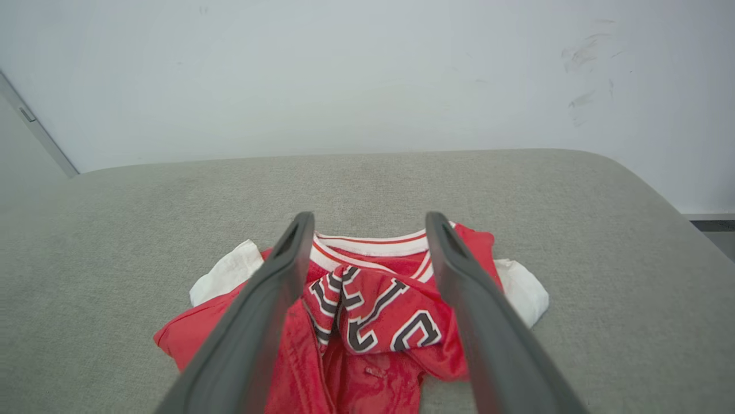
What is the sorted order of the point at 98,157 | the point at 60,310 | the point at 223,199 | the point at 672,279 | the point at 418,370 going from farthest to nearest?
the point at 98,157
the point at 223,199
the point at 60,310
the point at 672,279
the point at 418,370

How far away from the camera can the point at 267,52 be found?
1.901 ft

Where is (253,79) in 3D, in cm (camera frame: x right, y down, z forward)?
(-24.8, -27.5, 61.5)

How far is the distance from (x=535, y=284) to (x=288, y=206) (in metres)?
0.289

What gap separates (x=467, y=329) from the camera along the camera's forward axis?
73 millimetres

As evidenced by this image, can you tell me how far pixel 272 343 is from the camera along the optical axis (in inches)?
2.74

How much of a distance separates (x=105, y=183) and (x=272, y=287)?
2.134 feet

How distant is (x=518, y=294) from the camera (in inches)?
9.11

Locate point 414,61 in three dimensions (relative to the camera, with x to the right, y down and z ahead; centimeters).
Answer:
(9.8, -28.4, 55.6)

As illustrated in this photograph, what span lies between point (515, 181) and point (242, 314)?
393 mm

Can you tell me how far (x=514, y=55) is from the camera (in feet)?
1.726

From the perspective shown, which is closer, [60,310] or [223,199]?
[60,310]

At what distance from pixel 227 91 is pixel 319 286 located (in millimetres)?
619

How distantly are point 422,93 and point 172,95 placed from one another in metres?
0.591

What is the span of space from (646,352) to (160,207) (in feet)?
1.849

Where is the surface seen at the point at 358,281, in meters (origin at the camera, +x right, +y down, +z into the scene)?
(-0.005, 0.052, 0.188)

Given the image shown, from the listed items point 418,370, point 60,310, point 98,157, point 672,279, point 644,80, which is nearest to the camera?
point 418,370

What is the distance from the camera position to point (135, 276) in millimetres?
301

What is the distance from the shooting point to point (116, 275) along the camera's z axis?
0.999 feet

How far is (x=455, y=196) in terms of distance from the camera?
35.8 centimetres

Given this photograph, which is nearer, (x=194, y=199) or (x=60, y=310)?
(x=60, y=310)

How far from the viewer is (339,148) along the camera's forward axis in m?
0.683

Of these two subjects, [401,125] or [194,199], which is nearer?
[194,199]
